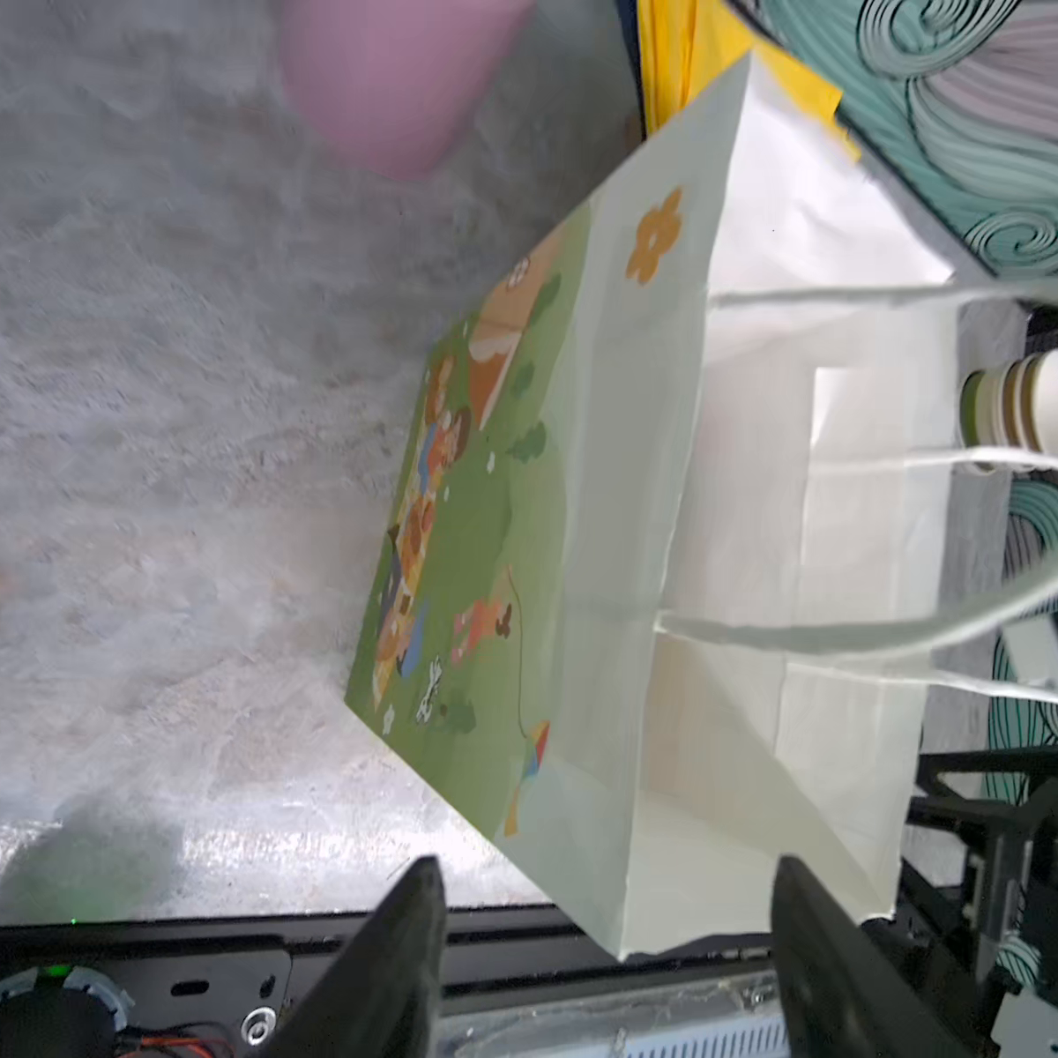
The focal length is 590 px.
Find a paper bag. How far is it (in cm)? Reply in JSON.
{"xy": [507, 692], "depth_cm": 18.3}
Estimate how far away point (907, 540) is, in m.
0.22
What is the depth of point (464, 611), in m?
0.23
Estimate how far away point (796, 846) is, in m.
0.21
